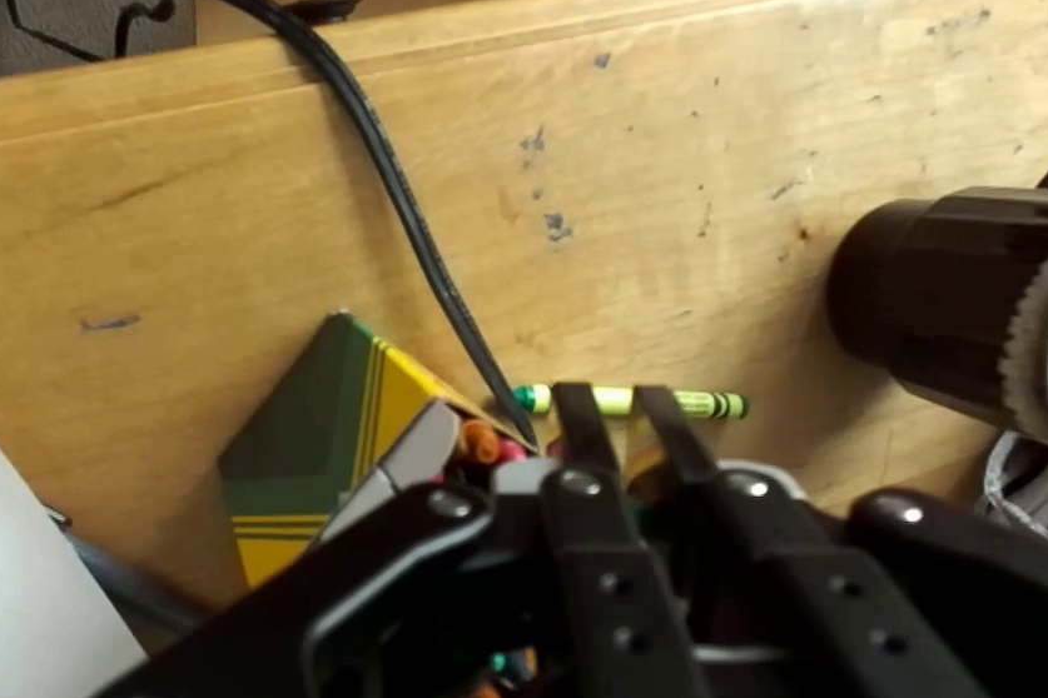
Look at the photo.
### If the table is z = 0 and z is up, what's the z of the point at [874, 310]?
Its height is 2.4 centimetres.

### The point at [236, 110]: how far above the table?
Its height is 0.0 centimetres.

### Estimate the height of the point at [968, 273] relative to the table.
It's 5.7 centimetres up.

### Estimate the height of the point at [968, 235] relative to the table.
It's 5.1 centimetres up.

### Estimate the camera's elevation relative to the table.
The camera is at 24.9 centimetres.

